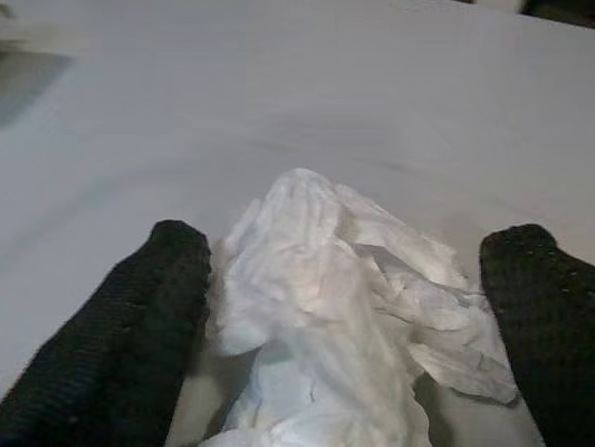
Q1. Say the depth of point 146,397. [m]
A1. Its depth is about 0.069 m.

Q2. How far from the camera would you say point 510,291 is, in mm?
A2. 83 mm or so.

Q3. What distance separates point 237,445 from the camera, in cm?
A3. 6.9 cm, roughly.

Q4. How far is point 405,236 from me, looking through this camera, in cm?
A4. About 9.6 cm.

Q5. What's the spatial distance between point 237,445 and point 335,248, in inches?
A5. Close to 1.4 in.

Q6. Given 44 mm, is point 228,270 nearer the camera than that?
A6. No.

